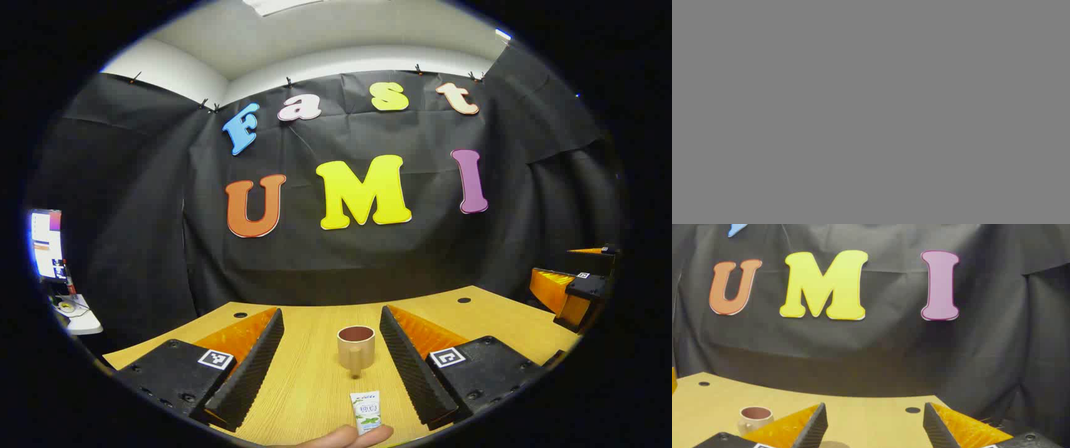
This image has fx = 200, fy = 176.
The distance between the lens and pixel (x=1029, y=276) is 62.3 centimeters.
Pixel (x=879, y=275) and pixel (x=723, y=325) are 82.6 centimeters apart.
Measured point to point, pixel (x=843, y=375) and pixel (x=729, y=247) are 104.7 centimeters apart.
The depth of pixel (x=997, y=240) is 66.1 centimeters.
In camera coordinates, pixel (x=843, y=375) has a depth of 77.9 centimeters.
